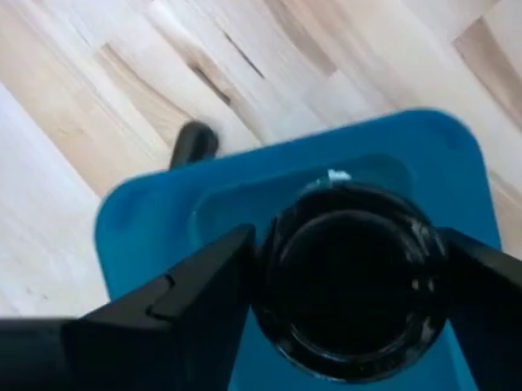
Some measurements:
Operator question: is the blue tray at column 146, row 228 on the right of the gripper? no
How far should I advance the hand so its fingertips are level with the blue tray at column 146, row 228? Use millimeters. Still 36 millimeters.
